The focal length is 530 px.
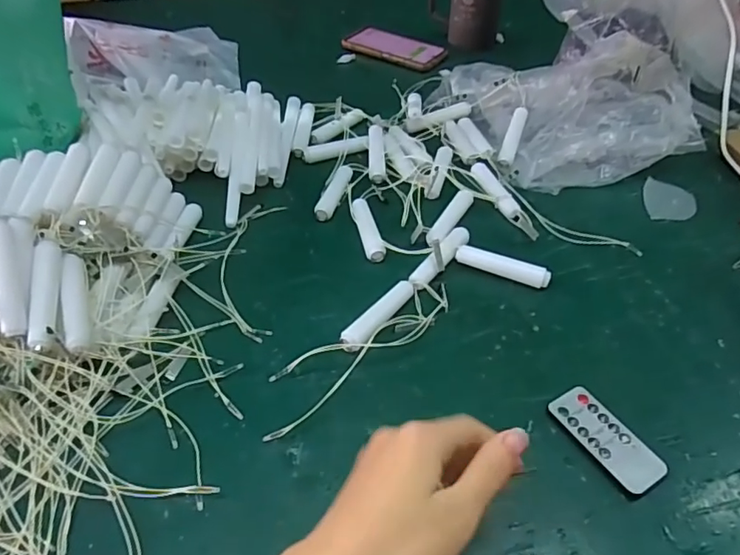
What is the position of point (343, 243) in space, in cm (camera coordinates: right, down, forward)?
(-2.7, -3.5, 55.4)

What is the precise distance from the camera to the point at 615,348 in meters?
0.462

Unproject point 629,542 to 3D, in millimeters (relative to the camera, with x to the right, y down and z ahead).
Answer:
(172, 176, 354)

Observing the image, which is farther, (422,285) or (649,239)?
(649,239)

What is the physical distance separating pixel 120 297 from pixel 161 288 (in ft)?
0.112

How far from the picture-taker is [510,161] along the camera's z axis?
2.164 ft

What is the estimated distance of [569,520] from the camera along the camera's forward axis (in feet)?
1.180

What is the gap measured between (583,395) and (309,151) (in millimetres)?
425

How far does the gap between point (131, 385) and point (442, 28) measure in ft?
2.688

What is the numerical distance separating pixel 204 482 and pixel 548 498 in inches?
9.34

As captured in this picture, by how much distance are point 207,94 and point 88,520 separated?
1.703 feet

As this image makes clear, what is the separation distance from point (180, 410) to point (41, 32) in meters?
0.429

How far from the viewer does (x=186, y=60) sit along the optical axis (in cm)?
76.7

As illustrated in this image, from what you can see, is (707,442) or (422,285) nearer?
(707,442)

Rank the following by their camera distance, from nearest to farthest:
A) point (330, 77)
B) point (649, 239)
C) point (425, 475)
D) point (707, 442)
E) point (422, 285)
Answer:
point (425, 475) < point (707, 442) < point (422, 285) < point (649, 239) < point (330, 77)

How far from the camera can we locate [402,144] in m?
0.667

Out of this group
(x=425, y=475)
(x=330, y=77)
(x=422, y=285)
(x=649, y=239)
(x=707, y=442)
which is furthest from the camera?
(x=330, y=77)

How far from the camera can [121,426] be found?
40.4cm

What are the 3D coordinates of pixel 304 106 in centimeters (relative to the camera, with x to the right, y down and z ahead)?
(-8.8, -22.9, 71.7)

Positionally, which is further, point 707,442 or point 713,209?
point 713,209

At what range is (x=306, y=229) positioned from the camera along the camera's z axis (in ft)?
1.872

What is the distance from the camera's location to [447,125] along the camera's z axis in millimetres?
712

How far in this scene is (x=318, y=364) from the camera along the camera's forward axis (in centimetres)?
44.9
